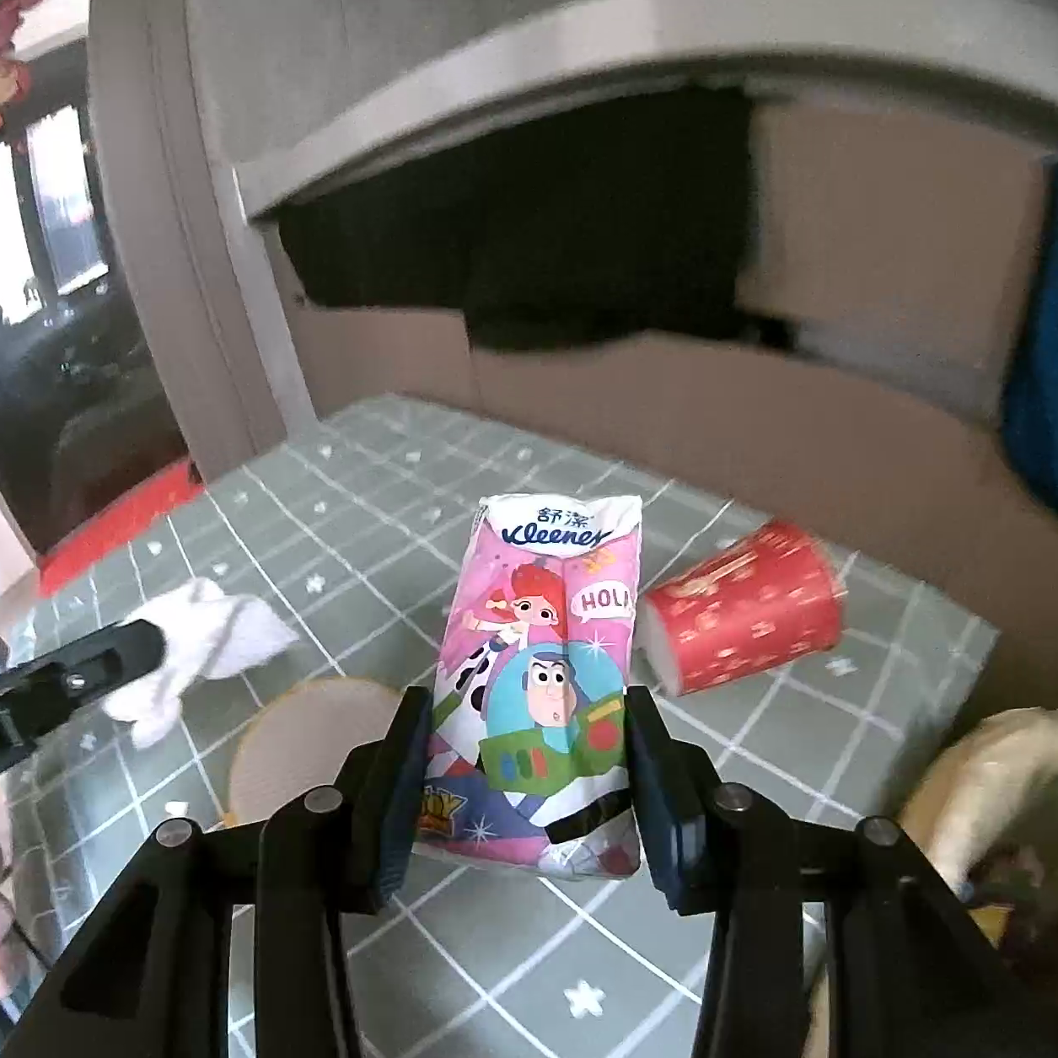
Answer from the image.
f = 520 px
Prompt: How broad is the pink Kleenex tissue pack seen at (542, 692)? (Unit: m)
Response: 0.044 metres

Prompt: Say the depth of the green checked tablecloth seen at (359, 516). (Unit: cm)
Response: 38.4 centimetres

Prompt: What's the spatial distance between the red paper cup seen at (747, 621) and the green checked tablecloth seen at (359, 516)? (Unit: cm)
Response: 29.0 centimetres

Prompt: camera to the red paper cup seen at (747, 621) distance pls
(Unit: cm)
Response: 20.3 centimetres

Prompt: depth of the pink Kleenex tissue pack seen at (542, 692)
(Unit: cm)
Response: 11.2 centimetres

